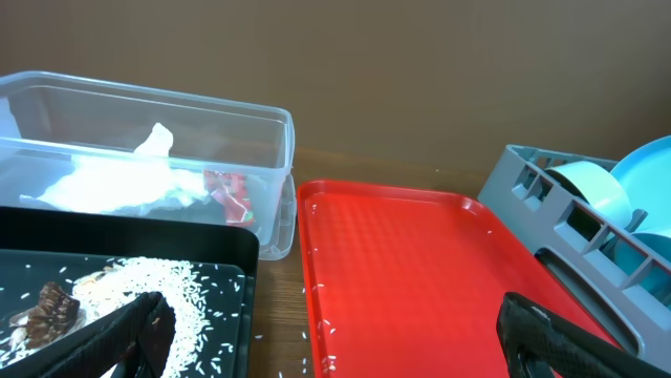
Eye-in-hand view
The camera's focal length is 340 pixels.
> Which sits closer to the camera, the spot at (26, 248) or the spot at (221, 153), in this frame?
spot at (26, 248)
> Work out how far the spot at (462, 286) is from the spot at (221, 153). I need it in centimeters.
35.0
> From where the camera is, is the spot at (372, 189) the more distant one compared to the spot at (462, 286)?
Yes
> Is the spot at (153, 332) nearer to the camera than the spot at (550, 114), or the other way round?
spot at (153, 332)
